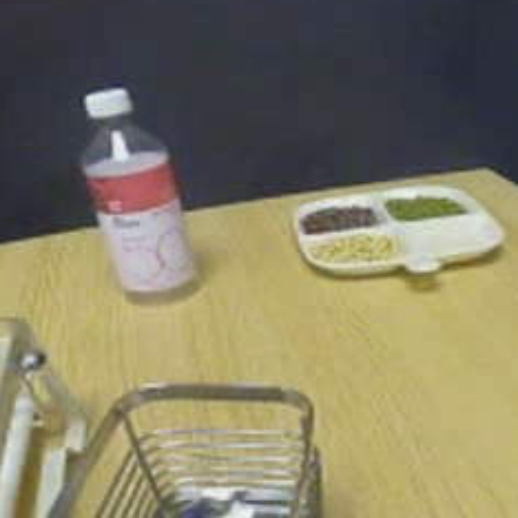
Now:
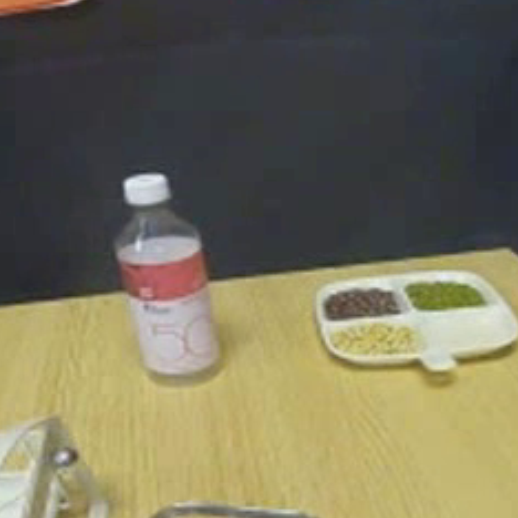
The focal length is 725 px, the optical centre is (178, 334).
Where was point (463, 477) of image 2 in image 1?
[456, 375]
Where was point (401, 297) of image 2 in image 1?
[380, 212]
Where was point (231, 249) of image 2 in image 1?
[203, 181]
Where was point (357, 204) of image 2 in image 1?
[329, 133]
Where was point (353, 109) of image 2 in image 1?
[318, 38]
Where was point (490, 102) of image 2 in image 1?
[456, 27]
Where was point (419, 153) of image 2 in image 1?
[388, 80]
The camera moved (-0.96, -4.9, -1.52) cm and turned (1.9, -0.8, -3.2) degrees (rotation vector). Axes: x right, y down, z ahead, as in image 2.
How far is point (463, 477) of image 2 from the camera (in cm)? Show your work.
Same point in image 1: (456, 375)
Lens distortion: too large to triangulate
Depth by eye ≈ 40.2 cm
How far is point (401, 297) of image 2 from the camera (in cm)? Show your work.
Same point in image 1: (380, 212)
Lens distortion: too large to triangulate
Depth by eye ≈ 59.9 cm
